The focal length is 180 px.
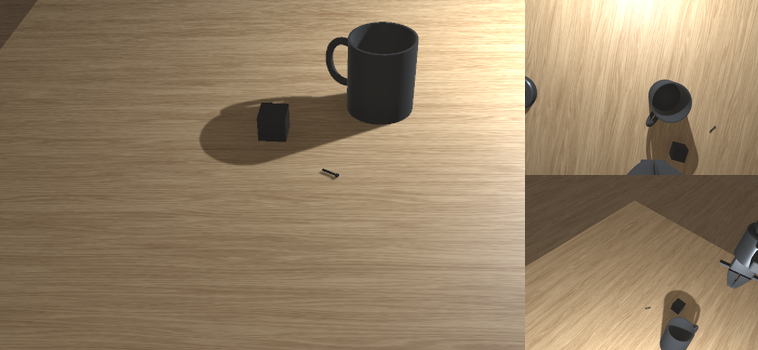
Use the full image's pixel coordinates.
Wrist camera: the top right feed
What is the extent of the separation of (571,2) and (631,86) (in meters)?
0.258

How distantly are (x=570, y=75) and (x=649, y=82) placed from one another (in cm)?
20.5

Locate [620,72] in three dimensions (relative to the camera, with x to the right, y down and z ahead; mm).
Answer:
(-54, -39, 467)

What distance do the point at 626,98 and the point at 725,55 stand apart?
0.280 metres

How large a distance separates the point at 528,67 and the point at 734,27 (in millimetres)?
539

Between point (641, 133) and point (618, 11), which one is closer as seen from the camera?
point (618, 11)

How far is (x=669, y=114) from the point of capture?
43.3cm

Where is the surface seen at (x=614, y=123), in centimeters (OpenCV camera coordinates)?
(-7.1, 9.5, 48.0)

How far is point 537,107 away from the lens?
47.3 centimetres

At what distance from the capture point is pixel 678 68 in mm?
468

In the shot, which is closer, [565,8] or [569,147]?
[565,8]

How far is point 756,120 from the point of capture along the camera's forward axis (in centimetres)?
48.4

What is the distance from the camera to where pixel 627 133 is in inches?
19.00

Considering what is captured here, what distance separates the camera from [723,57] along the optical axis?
1.529 ft

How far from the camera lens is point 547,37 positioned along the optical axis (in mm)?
456

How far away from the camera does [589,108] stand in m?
0.475
